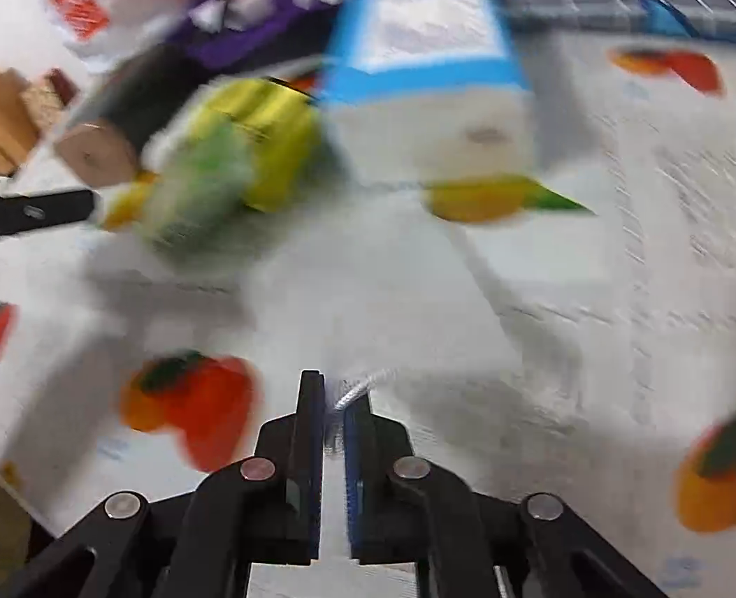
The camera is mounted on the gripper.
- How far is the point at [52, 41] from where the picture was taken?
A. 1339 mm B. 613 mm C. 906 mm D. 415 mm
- B
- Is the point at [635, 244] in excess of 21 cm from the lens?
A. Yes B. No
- B
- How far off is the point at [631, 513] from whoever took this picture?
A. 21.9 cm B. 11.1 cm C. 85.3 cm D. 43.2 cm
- B
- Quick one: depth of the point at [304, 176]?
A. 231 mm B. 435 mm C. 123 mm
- A
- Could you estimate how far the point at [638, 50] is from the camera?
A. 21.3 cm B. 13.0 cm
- A
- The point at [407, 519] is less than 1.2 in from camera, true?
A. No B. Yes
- A
